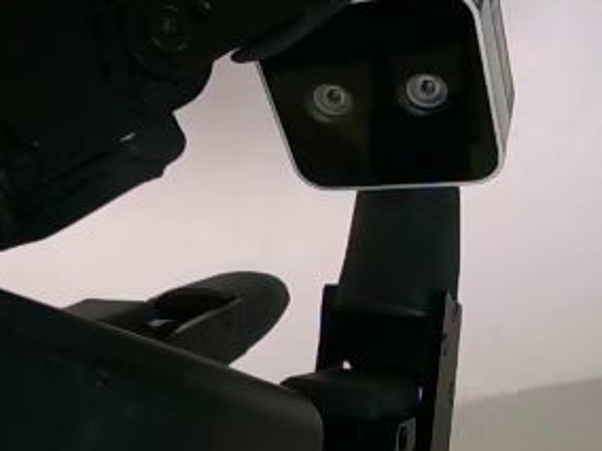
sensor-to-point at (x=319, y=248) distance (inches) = 18.1
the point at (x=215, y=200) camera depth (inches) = 15.5
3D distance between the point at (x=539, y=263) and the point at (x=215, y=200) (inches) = 9.7
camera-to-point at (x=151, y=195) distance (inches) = 14.9
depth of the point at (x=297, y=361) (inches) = 23.8
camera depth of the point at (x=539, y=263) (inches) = 21.3
